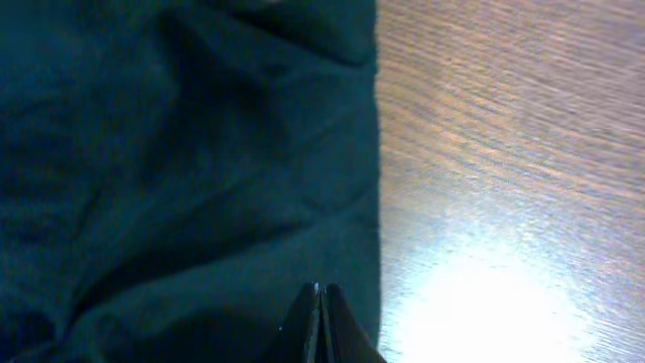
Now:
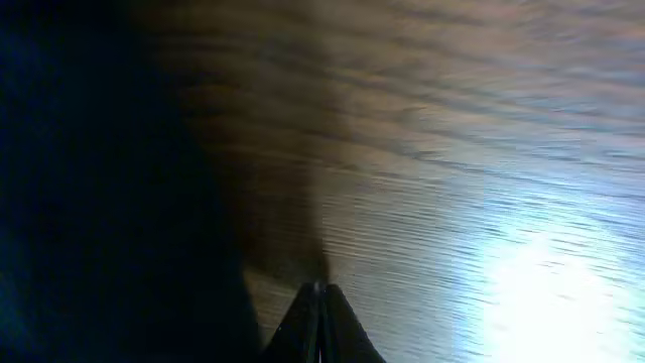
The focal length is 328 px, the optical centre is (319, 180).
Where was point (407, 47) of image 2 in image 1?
[471, 117]
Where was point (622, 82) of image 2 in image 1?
[552, 147]
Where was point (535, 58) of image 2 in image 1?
[521, 131]
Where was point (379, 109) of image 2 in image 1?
[454, 141]
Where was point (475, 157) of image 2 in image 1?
[492, 170]
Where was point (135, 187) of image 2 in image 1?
[318, 158]
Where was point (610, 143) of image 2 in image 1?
[548, 172]
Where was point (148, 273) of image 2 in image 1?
[301, 212]
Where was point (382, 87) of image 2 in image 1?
[457, 131]
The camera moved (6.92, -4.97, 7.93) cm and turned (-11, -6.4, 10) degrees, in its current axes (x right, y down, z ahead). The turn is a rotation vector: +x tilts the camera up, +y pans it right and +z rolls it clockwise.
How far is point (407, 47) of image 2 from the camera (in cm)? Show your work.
Same point in image 1: (471, 117)
Lens distortion: small
Corrected for the turn = (471, 117) rotated by (11, 6.4, -10) degrees = (509, 9)
Parallax in x = 509 - 407 = 102 px
Pixels from centre = 509 - 319 = 190 px
Depth = (focal length × move right - pixels from centre × move ahead) / parallax = (328 × 6.92 - 190 × 7.93) / 102 = (2269.76 - 1506.7) / 102 = 763.06 / 102 = 7.5 cm
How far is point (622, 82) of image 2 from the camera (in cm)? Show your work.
Same point in image 1: (552, 147)
Lens distortion: small
Corrected for the turn = (552, 147) rotated by (11, 6.4, -10) degrees = (610, 25)
Parallax in y = 25 - 82 = -57 px
Pixels from centre = 25 - 180 = -155 px
Depth = (focal length × move down - pixels from centre × move ahead) / parallax = (328 × (-4.97) - (-155) × 7.93) / (-57) = (-1630.16 - (-1229.15)) / (-57) = -401.01 / (-57) = 7.0 cm
